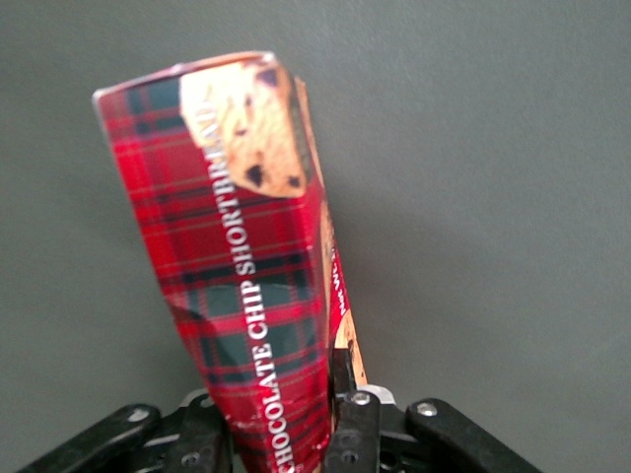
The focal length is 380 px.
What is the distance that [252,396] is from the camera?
0.329 feet

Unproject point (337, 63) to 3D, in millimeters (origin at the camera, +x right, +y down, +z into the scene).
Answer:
(8, -77, 164)

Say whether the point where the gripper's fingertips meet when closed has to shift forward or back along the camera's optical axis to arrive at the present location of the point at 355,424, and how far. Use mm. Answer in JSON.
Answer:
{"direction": "back", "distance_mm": 61}

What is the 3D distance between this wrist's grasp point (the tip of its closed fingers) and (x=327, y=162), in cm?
9.1

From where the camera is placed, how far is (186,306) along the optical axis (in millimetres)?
94

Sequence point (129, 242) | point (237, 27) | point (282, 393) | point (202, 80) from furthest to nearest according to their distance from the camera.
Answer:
1. point (129, 242)
2. point (237, 27)
3. point (282, 393)
4. point (202, 80)

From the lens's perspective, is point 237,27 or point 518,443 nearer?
point 237,27

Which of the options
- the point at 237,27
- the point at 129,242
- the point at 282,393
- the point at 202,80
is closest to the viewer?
the point at 202,80

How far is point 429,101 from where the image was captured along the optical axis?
0.167 metres

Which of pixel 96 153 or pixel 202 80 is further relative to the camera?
pixel 96 153

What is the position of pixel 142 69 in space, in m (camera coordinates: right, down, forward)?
(-0.078, -0.076, 0.168)

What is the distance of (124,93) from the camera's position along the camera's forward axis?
0.080 metres

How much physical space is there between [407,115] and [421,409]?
120mm

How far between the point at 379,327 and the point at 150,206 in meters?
0.138

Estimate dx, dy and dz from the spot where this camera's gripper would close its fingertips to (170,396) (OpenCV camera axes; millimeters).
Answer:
(-70, 33, 47)

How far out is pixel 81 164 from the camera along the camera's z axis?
0.179m

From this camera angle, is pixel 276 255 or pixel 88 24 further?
pixel 88 24

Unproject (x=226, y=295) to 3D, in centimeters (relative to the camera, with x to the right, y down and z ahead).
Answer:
(-2.3, 1.3, 9.4)

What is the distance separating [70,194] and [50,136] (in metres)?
0.027

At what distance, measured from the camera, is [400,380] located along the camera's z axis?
0.663 feet

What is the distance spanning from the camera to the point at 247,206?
8.9 centimetres

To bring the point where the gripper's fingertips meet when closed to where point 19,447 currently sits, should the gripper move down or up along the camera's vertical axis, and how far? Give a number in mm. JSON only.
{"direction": "down", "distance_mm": 67}

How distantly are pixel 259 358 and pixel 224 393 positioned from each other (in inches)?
0.56

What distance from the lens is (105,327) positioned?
0.200m

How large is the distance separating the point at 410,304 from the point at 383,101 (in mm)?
98

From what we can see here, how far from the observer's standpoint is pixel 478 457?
0.088m

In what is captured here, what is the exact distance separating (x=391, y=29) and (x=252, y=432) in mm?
159
